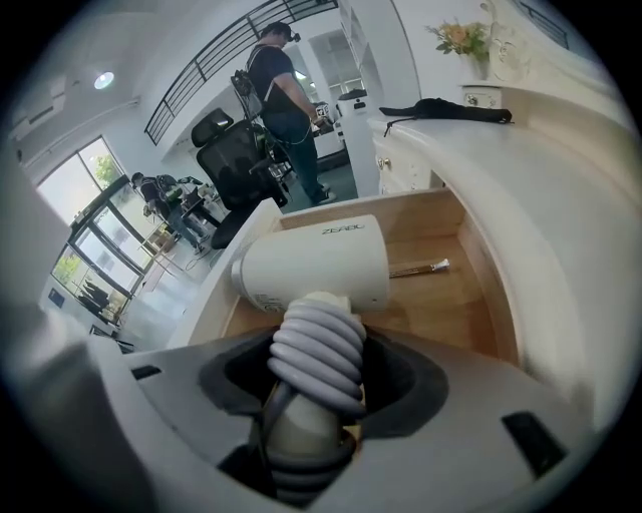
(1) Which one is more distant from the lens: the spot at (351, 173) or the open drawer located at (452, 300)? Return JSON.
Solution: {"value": "spot at (351, 173)"}
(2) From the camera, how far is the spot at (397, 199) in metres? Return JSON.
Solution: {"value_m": 0.16}
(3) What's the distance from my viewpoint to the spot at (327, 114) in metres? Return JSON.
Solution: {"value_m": 1.69}
